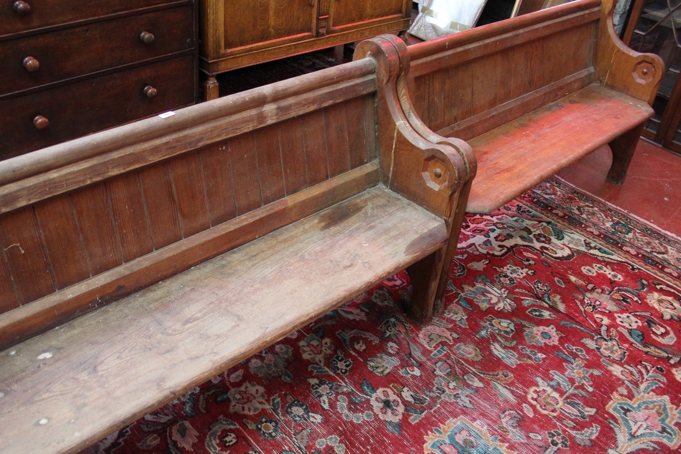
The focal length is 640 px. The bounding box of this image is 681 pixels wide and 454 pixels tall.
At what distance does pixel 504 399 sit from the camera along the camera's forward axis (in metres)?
2.36

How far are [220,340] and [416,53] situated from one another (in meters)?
1.37

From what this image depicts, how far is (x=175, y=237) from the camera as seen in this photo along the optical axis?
6.50 ft

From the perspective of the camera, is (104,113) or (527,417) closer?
(527,417)

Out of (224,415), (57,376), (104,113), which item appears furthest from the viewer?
(104,113)

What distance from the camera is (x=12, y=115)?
9.94ft

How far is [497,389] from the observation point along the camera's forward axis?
7.85 feet

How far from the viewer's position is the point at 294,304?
1958 millimetres

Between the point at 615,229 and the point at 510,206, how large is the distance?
537 millimetres

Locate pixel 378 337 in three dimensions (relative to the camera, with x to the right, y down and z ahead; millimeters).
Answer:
(150, 435, 2551)

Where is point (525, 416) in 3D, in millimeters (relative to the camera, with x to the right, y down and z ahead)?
(652, 669, 2298)

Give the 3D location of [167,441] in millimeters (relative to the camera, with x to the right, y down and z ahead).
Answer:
(-560, 691, 2065)

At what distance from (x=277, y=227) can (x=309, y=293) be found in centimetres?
35

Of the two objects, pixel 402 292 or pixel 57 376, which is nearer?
pixel 57 376

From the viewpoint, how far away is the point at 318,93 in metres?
2.19

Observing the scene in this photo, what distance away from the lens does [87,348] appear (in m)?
1.72

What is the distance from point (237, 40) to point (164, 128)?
6.87 ft

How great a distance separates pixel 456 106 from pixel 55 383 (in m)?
1.99

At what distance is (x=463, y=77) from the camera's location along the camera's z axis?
282cm

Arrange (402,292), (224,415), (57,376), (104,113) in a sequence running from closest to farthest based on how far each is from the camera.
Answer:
1. (57,376)
2. (224,415)
3. (402,292)
4. (104,113)

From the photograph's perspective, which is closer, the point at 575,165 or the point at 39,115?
the point at 39,115

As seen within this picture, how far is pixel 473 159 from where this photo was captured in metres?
2.25

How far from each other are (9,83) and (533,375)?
8.68ft
